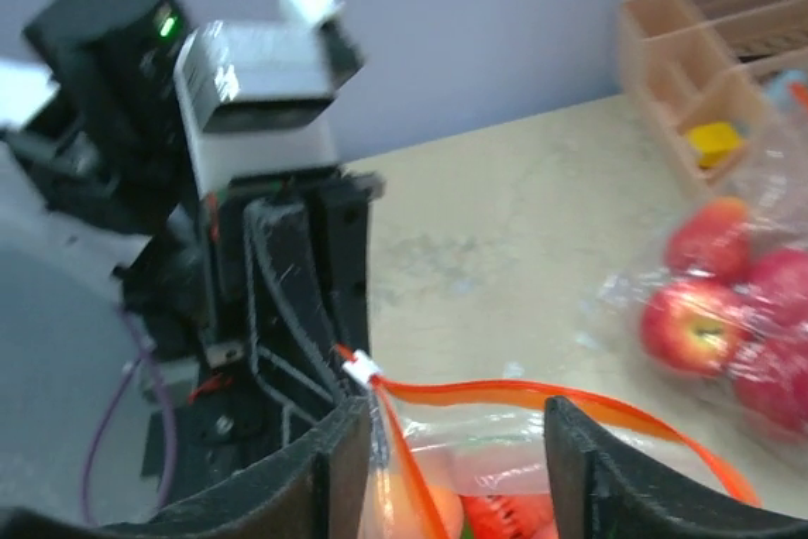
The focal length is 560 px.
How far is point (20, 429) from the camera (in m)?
0.541
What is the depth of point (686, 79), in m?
0.558
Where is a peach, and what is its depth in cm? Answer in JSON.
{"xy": [709, 247], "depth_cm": 42.2}
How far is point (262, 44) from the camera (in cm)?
17.8
